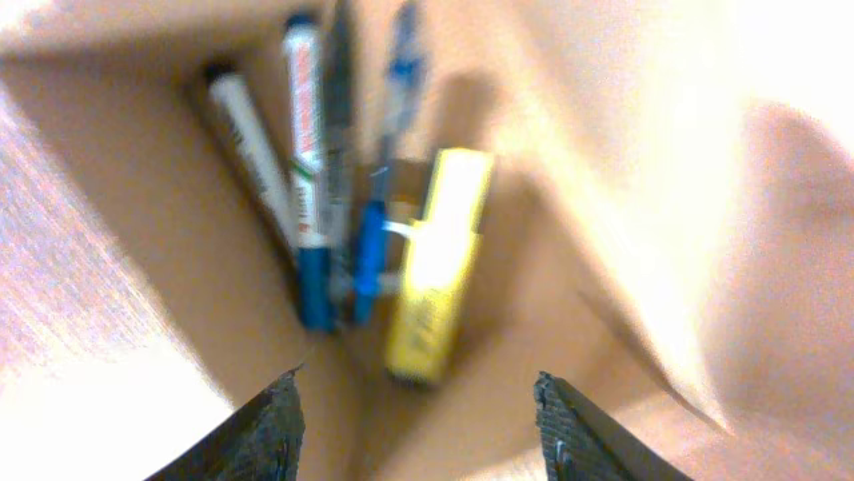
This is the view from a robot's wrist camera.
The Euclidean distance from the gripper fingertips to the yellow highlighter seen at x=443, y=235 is 0.112 m.
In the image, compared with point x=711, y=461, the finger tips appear higher.
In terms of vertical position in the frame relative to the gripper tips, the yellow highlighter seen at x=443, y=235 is further up.
